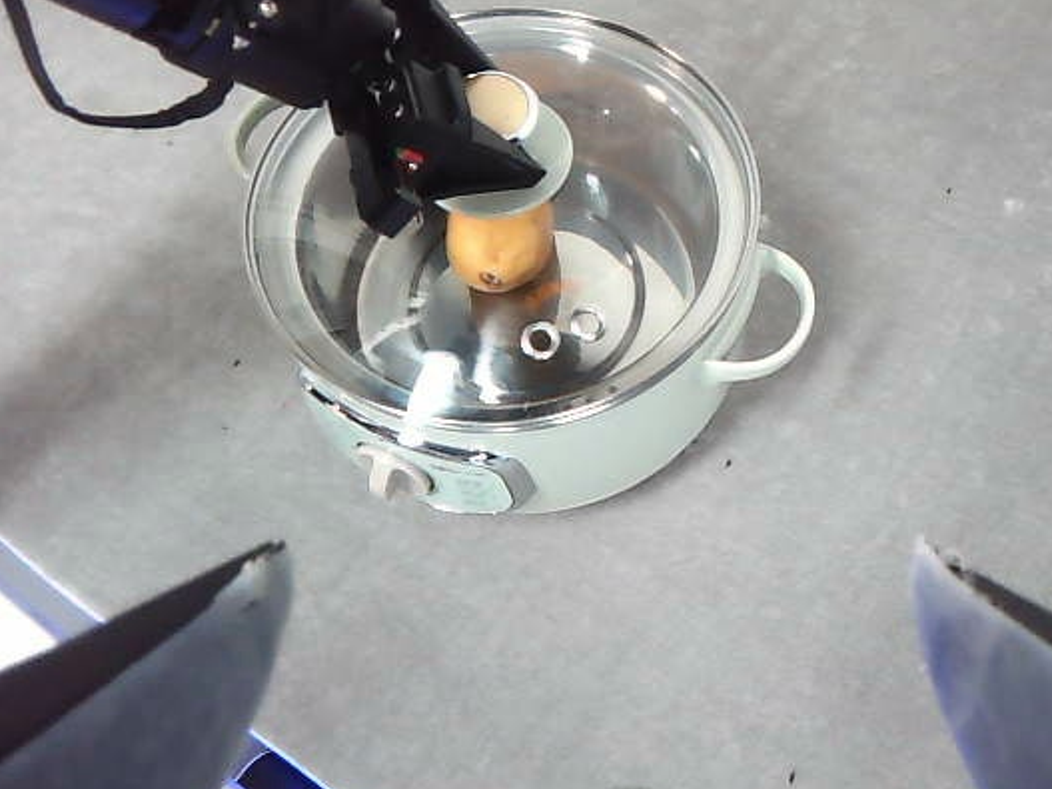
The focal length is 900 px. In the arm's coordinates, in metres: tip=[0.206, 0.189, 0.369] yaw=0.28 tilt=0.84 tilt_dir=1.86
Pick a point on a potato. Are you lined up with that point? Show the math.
Potato: pixel (502, 242)
Going straight down, the gripper lands at: (618, 767)
Error right in the picture ≈ -0.059 m
Error up in the picture ≈ 0.228 m
Picture right, in the arm's axes = (cos(yaw), sin(yaw)) = (cos(0.28), sin(0.28)) = (0.961, 0.276)
Picture up, in the arm's axes = (-sin(yaw), cos(yaw)) = (-0.276, 0.961)
Move = error right · picture right + error up · picture up = -0.059 · (0.961, 0.276) + 0.228 · (-0.276, 0.961) = (-0.120, 0.203) m
New position = tip + move = (0.206, 0.189) + (-0.120, 0.203) = (0.086, 0.392) m
Distance to move = √((-0.120)² + 0.203²) = 0.236 m
Lined up (within 0.02 m)? 0.236 ≥ 0.02, so no
